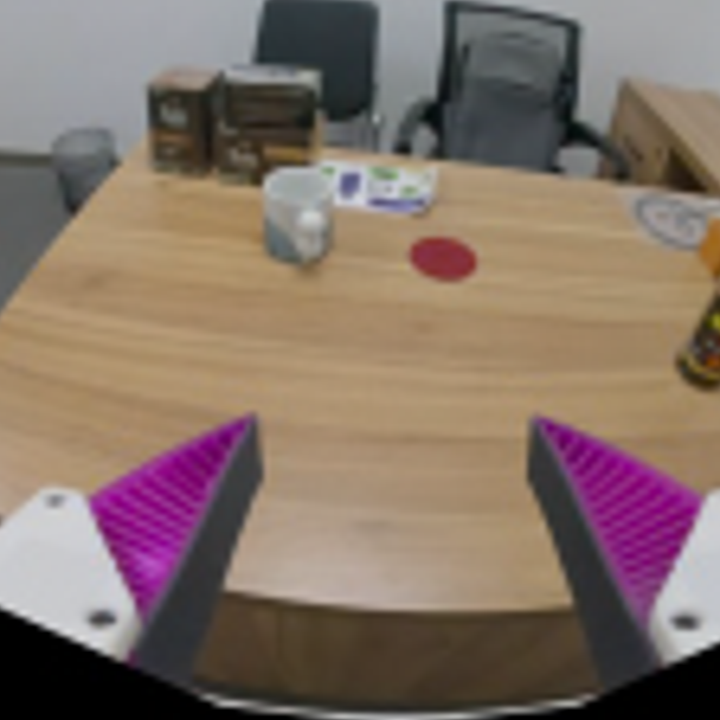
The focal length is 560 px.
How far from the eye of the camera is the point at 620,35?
64.70 inches

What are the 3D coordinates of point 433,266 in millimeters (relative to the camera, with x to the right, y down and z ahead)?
(96, -119, 718)

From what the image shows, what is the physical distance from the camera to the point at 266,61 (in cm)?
157.3

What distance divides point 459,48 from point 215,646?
1.66 meters

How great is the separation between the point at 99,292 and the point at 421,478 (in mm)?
428

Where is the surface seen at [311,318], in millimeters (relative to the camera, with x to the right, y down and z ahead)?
(-55, -46, 638)

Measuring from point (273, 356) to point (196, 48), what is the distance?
174.6cm

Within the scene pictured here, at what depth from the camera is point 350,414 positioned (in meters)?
0.55

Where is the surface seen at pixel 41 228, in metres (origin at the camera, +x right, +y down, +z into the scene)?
(-1.264, -0.437, 1.917)

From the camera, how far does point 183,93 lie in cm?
72.5

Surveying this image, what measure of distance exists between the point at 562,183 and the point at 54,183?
2159mm

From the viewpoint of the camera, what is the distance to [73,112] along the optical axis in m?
2.01

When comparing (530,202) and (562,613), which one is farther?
(530,202)

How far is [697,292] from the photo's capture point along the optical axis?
71.8cm

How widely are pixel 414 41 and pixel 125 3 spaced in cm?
113.5

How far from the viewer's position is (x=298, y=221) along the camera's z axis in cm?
64.0

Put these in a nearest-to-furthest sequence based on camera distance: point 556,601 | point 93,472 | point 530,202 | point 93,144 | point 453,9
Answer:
1. point 556,601
2. point 93,472
3. point 530,202
4. point 453,9
5. point 93,144

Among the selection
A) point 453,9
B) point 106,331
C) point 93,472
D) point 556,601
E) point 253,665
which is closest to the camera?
point 556,601

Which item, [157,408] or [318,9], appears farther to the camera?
[318,9]

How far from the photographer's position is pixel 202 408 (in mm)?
536

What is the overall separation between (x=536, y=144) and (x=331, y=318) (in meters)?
1.07

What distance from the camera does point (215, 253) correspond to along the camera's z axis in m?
0.70

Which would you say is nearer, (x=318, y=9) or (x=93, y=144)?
(x=318, y=9)
